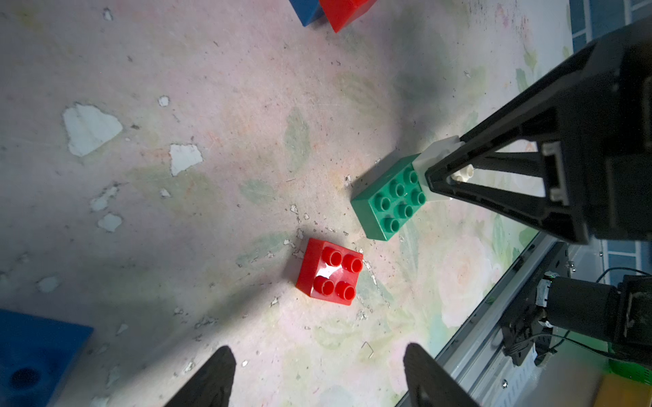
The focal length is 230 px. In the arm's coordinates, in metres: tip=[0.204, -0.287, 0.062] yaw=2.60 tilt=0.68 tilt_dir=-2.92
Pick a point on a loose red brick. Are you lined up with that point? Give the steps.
Loose red brick: pixel (329, 271)
Going straight down, the gripper lands at: (278, 305)
Gap right in the image ≈ 0.024 m
Gap up in the image ≈ 0.020 m
Image right, in the arm's axes = (cos(yaw), sin(yaw)) = (cos(2.60), sin(2.60)) = (-0.857, 0.516)
Image up, in the arm's axes = (-sin(yaw), cos(yaw)) = (-0.516, -0.857)
Move = gap right · image right + gap up · image up = 0.024 · (-0.857, 0.516) + 0.020 · (-0.516, -0.857) = (-0.031, -0.005) m
New position = tip + move = (0.204, -0.287) + (-0.031, -0.005) = (0.173, -0.292) m
Distance to move = √((-0.031)² + (-0.005)²) = 0.031 m
Lined up (within 0.02 m)? 0.031 ≥ 0.02, so no
